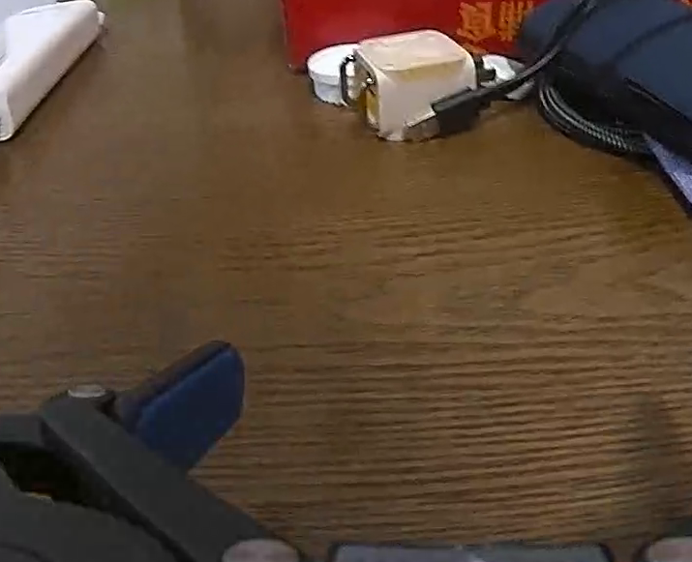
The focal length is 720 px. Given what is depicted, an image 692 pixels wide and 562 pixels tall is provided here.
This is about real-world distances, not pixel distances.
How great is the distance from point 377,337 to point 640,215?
10.5 cm

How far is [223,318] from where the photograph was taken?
0.221 meters

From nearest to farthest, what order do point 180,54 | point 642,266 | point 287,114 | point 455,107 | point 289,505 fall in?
point 289,505
point 642,266
point 455,107
point 287,114
point 180,54

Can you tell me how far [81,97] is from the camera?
369mm

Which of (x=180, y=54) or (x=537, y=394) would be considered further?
(x=180, y=54)

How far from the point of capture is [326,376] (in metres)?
0.198

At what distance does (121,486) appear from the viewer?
0.267 feet

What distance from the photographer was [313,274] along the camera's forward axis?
0.763 ft

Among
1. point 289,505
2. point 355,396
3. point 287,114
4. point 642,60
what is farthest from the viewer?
point 287,114

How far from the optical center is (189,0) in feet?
1.629

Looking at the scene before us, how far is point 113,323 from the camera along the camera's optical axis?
223 millimetres

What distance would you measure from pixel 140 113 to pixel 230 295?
0.521 feet

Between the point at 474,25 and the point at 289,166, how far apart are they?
12.7 cm

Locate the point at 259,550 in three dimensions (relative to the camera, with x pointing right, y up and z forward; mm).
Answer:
(-9, -27, 69)

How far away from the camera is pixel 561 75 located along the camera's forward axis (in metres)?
0.284

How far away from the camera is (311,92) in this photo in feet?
1.128

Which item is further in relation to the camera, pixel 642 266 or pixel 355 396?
pixel 642 266

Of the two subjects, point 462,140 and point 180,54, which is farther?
point 180,54

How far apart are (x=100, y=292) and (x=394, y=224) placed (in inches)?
4.09

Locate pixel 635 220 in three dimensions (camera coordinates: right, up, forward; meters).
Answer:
(0.099, 0.020, 0.235)

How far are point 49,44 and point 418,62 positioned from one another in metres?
0.225

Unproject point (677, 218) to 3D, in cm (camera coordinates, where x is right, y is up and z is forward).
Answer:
(11.5, 2.0, 23.3)

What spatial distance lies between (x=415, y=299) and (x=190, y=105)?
0.185m
